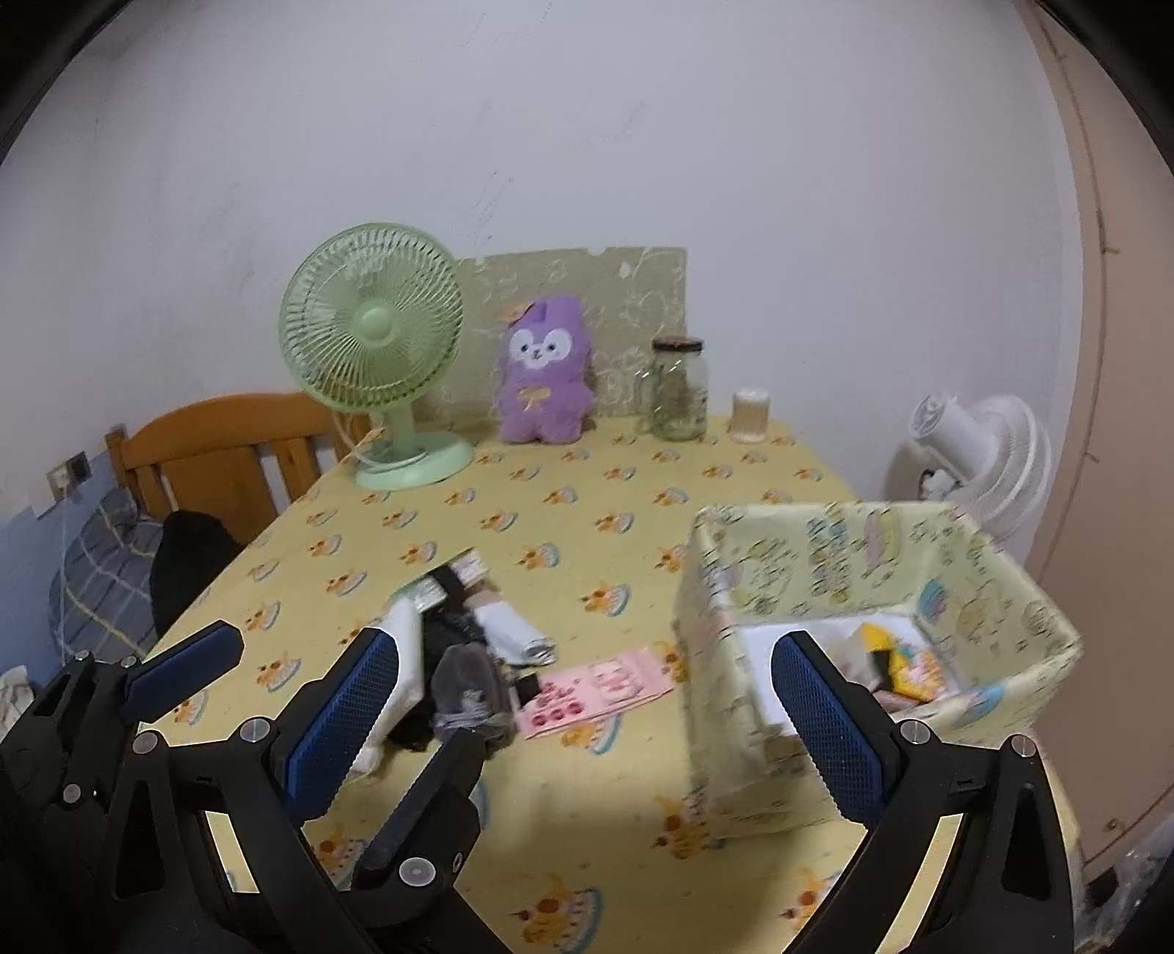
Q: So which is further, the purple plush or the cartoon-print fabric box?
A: the purple plush
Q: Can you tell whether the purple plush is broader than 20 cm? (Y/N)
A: N
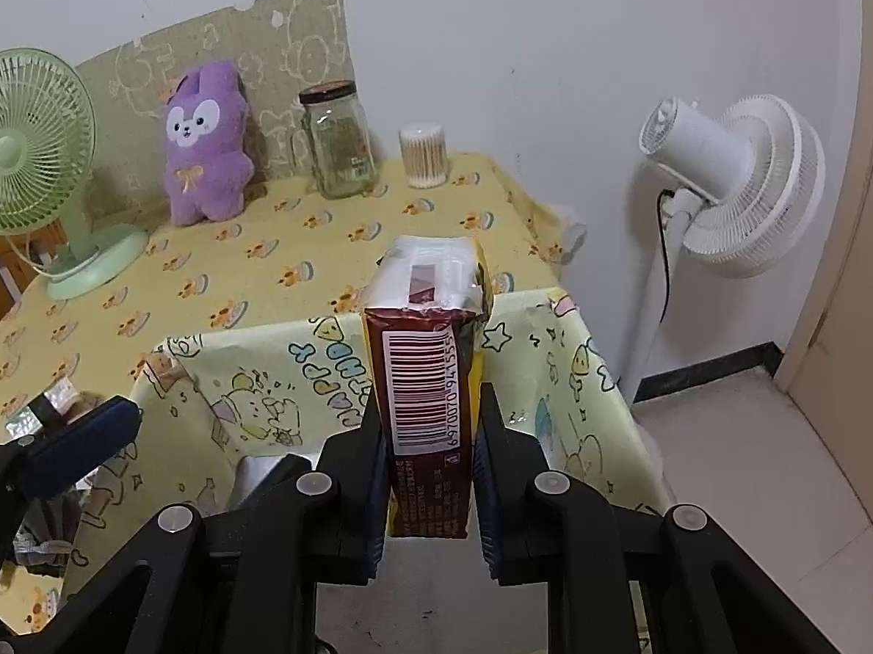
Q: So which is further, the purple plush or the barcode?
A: the purple plush
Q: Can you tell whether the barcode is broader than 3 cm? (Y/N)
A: N
